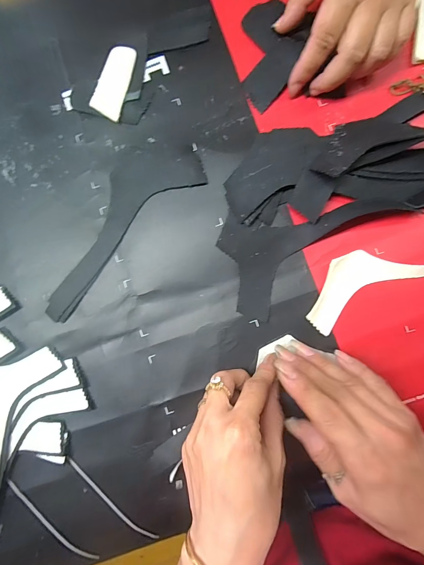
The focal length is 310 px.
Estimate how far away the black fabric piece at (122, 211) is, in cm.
27.5
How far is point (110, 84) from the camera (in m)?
0.27
